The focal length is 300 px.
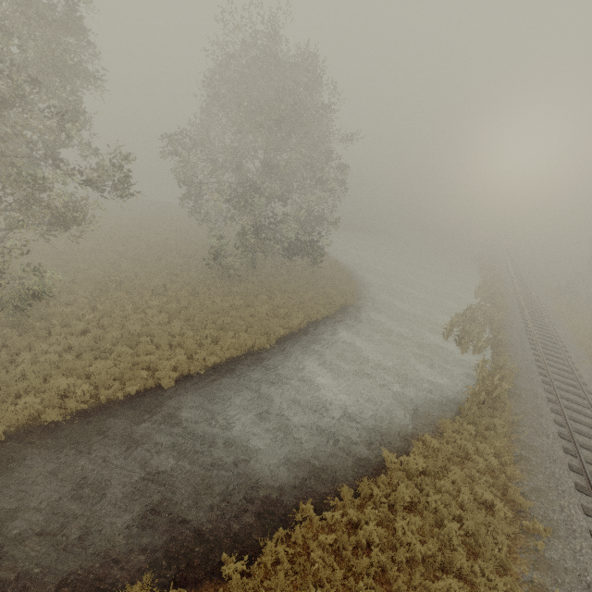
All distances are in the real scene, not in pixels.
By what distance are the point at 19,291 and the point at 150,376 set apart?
21.1 ft

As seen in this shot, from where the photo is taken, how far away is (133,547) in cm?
750

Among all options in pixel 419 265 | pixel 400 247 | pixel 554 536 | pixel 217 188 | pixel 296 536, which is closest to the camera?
pixel 296 536

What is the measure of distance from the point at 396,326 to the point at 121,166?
19.9 metres

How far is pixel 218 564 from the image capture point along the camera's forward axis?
7438mm

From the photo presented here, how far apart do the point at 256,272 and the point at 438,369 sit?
16177mm

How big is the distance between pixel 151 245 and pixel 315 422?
953 inches

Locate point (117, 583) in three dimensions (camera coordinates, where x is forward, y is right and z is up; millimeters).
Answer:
(6824, -4105, -6622)

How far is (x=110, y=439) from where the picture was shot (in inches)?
396

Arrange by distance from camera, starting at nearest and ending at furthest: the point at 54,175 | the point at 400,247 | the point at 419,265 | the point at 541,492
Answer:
1. the point at 541,492
2. the point at 54,175
3. the point at 419,265
4. the point at 400,247

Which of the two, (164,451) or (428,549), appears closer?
(428,549)

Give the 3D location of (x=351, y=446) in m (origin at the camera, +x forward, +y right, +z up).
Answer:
(11.57, 2.19, -5.88)

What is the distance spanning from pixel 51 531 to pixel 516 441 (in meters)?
16.5

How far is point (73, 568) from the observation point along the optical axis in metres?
6.95

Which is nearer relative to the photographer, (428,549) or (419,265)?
(428,549)

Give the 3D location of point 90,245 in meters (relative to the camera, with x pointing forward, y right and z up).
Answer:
(25.41, -17.67, 4.33)

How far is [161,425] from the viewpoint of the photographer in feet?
35.9

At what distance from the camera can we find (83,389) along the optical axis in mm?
11094

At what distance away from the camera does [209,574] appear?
7219 mm

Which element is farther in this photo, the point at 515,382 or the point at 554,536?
the point at 515,382

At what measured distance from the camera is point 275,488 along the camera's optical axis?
31.1 ft
